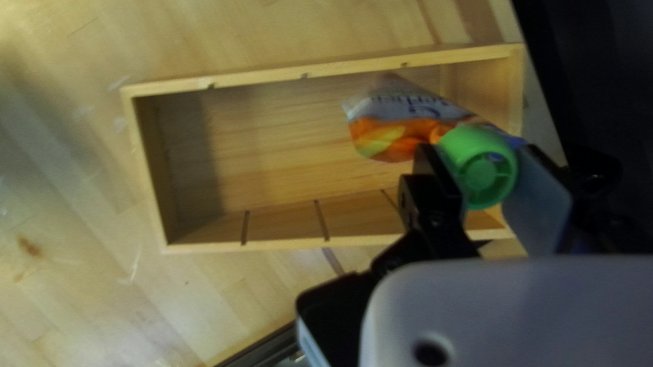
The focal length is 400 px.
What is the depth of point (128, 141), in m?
0.33
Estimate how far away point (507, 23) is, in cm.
34.6
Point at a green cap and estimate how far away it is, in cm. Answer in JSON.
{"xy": [480, 160], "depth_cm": 14.7}
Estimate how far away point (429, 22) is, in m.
0.34
